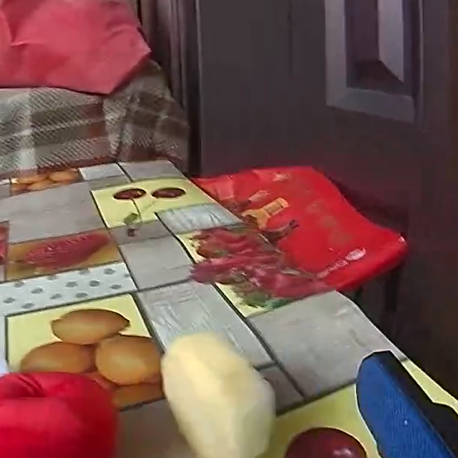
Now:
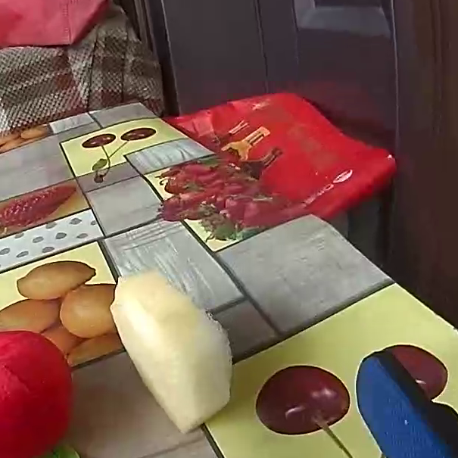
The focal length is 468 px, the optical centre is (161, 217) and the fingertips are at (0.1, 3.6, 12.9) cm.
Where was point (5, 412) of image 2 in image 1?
[54, 446]
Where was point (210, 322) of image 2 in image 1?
[260, 380]
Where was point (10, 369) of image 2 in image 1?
[71, 407]
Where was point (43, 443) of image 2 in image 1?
out of view
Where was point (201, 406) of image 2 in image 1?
[244, 455]
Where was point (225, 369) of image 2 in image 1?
[269, 423]
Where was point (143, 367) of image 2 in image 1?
[186, 416]
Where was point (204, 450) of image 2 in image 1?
out of view
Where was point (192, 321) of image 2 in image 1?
[245, 378]
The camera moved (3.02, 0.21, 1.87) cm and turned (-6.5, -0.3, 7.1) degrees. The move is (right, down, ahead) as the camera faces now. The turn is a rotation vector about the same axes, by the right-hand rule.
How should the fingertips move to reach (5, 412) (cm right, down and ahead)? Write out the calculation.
Match in image 1: (54, 446)
Lens distortion: too large to triangulate
Depth ≈ 15.5 cm
Right of the camera ≈ -5.7 cm
Down from the camera ≈ 7.2 cm
Offset = (right, down, depth) - fingertips = (-5.7, 7.2, 15.5) - (0.1, 3.6, 12.9) = (-5.8, 3.6, 2.6) cm
Between the fingers? no
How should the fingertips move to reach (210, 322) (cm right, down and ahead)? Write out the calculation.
Match in image 1: (260, 380)
Lens distortion: too large to triangulate
Depth ≈ 16.3 cm
Right of the camera = (x - centre x) · depth / focal length = (210 - 161) · 16.3 / 468 = 1.7 cm
Down from the camera = (y - centre y) · depth / focal length = (322 - 217) · 16.3 / 468 = 3.7 cm
Offset = (right, down, depth) - fingertips = (1.7, 3.7, 16.3) - (0.1, 3.6, 12.9) = (1.6, 0.1, 3.4) cm
Between the fingers? no
